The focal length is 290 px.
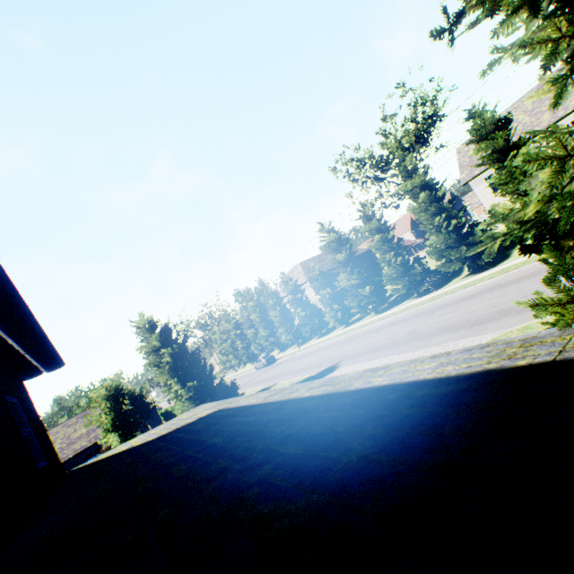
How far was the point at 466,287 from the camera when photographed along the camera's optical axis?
2028 cm

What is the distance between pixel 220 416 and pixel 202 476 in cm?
440

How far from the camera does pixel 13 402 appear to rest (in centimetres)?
613

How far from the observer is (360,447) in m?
2.01

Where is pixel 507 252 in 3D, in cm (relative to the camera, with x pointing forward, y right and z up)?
(2230, 1711, 268)

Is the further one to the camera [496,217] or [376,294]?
[376,294]

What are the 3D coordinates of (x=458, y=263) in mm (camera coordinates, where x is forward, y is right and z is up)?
(22844, 13671, 1892)

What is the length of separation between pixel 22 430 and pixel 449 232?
26313mm

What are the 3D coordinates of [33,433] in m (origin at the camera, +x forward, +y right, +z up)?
(6.41, -5.66, -3.28)

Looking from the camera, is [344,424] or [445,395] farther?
[344,424]

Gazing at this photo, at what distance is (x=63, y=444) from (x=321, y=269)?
144ft

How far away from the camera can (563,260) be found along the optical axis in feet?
8.34

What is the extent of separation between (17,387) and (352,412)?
27.9ft

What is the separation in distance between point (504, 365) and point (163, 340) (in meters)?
21.0

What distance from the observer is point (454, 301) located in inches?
746

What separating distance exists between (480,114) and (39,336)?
86.7ft

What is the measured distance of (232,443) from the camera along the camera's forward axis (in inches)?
143

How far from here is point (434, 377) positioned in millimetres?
3086

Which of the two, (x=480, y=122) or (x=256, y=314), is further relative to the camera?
(x=256, y=314)

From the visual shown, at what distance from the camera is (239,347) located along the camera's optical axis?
5809 cm

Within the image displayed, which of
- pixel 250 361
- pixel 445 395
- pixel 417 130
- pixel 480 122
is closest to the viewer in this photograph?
pixel 445 395

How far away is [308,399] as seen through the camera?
465 centimetres

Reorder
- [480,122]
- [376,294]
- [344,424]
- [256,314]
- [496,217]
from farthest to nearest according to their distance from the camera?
1. [256,314]
2. [376,294]
3. [480,122]
4. [496,217]
5. [344,424]
